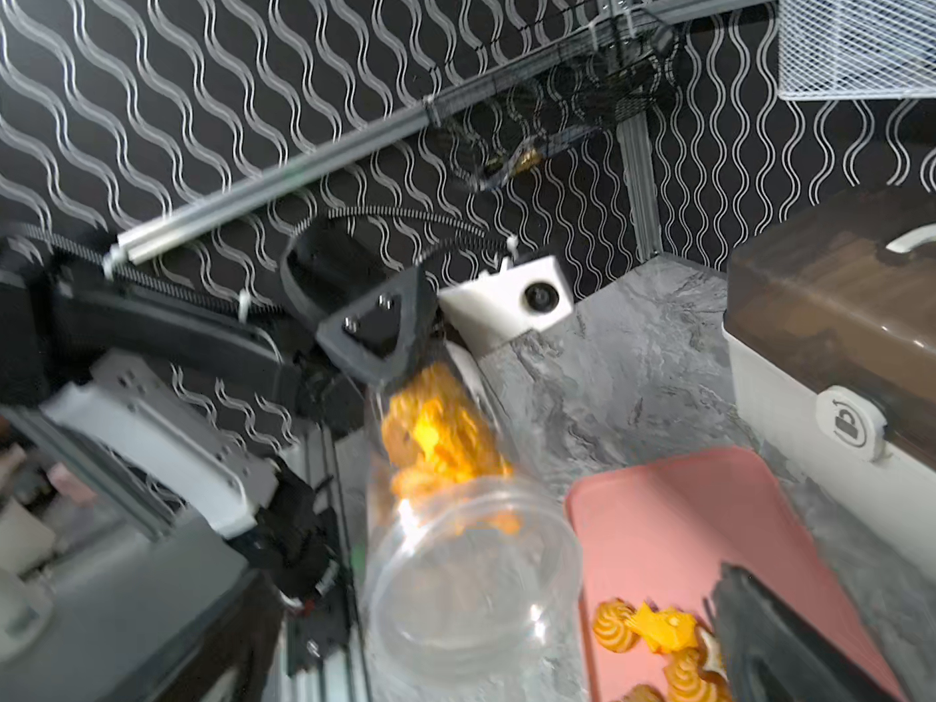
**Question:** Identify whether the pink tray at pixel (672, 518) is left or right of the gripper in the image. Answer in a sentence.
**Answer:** That's right.

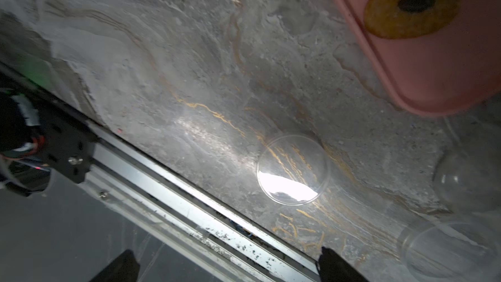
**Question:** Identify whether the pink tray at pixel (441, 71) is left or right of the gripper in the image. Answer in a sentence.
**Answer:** That's right.

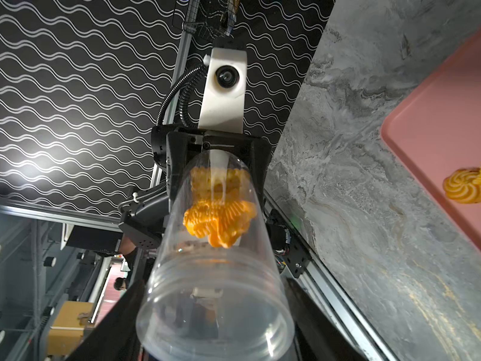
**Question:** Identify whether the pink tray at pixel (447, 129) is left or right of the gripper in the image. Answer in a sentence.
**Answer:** That's right.

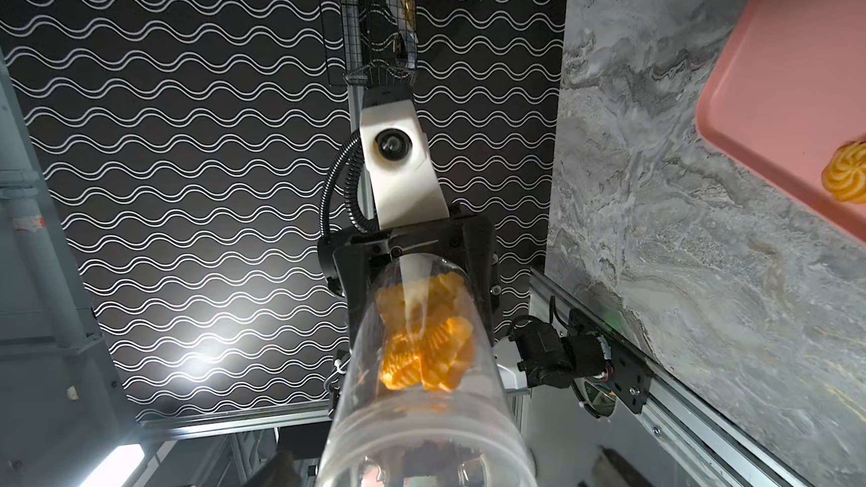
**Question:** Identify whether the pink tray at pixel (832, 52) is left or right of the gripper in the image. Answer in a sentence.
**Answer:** That's right.

